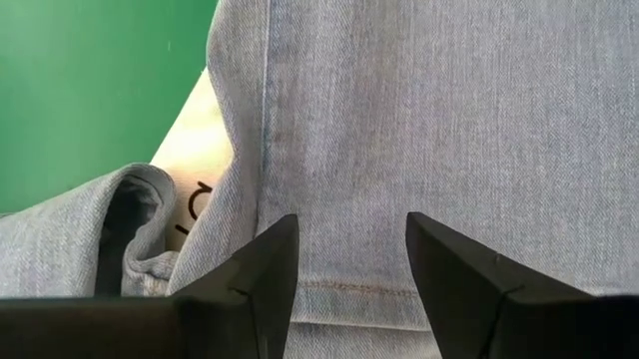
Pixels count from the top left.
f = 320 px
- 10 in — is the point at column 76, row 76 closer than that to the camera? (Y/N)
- Y.
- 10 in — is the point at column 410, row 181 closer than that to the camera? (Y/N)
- Y.
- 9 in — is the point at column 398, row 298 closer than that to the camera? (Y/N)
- Y.
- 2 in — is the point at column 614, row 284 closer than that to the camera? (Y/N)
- N.
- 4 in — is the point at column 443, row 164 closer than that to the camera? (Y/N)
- N.
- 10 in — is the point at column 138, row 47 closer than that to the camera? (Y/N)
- Y.
